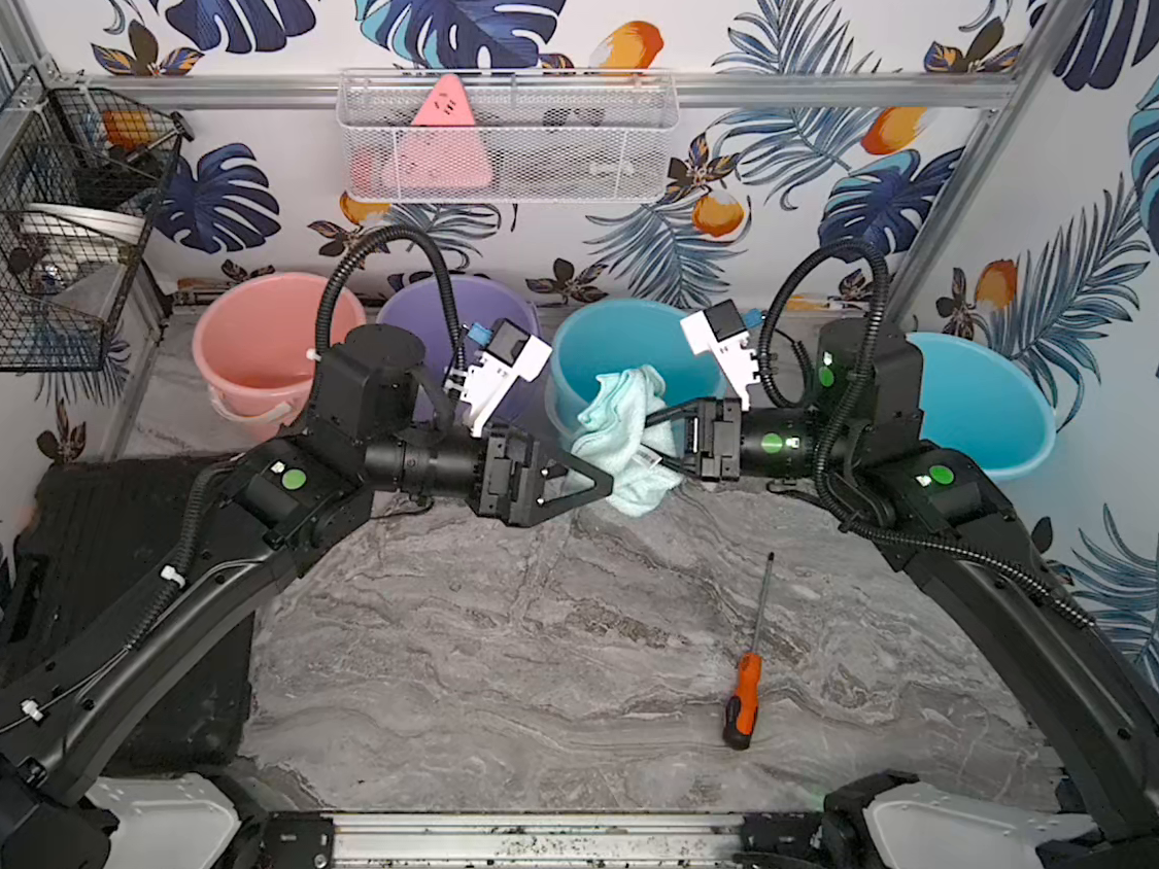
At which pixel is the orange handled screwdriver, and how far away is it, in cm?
(740, 724), 81.9 cm
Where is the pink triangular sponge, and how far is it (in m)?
(442, 148), 0.925 m
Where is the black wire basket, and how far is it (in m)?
(30, 261), 0.845 m
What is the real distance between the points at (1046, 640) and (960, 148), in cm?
81.4
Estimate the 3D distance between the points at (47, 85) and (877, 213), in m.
1.13
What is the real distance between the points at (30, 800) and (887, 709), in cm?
83.9
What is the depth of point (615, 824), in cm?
79.4
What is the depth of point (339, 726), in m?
0.85
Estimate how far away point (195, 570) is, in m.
0.46
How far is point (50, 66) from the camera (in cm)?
93.3
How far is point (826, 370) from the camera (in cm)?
54.9
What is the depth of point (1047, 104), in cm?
94.6
